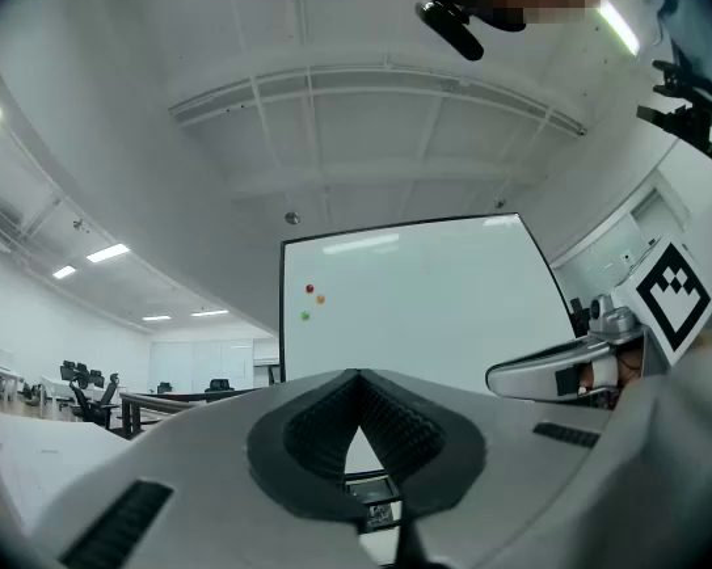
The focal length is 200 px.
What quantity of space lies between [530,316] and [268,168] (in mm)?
2930

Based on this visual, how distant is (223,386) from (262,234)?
2.615 m

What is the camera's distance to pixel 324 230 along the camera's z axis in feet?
11.244

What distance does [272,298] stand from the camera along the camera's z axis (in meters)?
3.689

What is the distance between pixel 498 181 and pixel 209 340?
7.774 metres

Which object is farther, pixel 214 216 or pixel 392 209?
pixel 392 209

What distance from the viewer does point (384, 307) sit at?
2.227 ft

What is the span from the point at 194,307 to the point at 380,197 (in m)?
5.300

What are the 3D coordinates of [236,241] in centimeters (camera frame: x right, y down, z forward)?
(-174.8, -61.4, 260.2)

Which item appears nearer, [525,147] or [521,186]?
[525,147]

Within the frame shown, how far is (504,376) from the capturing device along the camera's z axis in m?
0.125

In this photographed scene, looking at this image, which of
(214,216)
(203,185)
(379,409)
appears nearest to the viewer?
(379,409)

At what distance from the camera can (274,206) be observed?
276.6 centimetres

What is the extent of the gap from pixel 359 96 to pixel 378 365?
252.2 centimetres

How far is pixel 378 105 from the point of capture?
1.750 m

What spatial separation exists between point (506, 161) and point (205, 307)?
7.285 meters

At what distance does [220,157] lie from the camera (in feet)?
6.237

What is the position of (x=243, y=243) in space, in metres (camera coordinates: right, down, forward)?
(-1.728, -0.623, 2.752)

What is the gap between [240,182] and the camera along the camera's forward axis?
2.288m

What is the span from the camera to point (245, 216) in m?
2.763

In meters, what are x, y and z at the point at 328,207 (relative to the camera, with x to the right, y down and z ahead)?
(-0.441, -1.224, 3.000)

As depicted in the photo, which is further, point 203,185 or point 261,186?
point 261,186

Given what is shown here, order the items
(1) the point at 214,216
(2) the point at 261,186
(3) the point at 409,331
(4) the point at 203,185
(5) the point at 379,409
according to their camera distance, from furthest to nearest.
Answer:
(2) the point at 261,186 > (1) the point at 214,216 > (4) the point at 203,185 > (3) the point at 409,331 > (5) the point at 379,409
